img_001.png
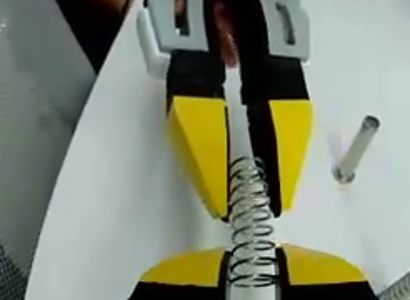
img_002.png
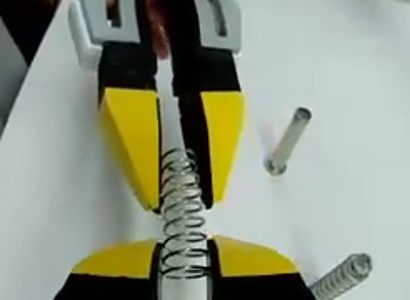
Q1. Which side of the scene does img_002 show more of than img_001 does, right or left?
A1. right

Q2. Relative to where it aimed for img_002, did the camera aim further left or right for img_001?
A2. left

